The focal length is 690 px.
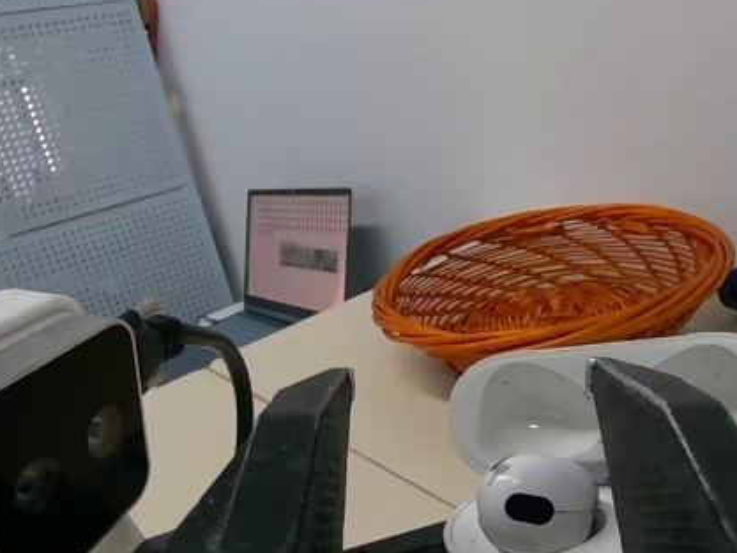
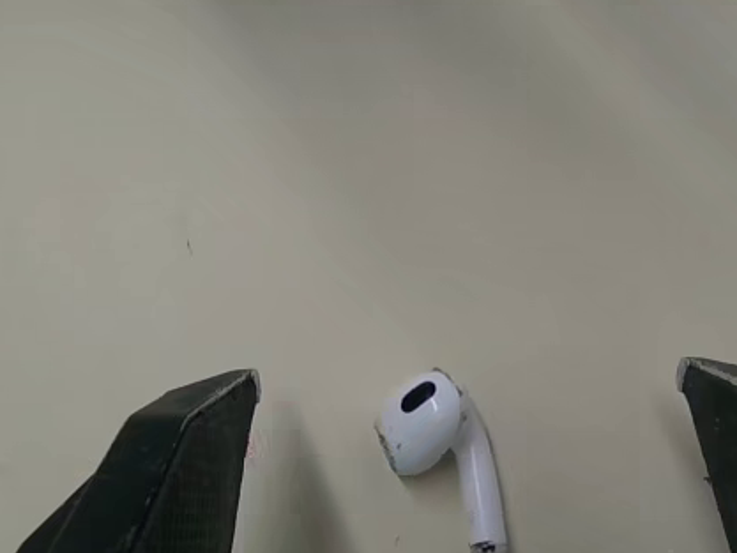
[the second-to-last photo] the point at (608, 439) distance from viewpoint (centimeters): 9.1
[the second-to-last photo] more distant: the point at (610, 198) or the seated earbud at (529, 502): point at (610, 198)
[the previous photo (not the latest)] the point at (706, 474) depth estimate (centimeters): 6.3
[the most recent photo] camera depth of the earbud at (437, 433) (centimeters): 10.9
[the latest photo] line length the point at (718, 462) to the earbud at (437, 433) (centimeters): 4.2
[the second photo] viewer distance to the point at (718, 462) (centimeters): 8.7
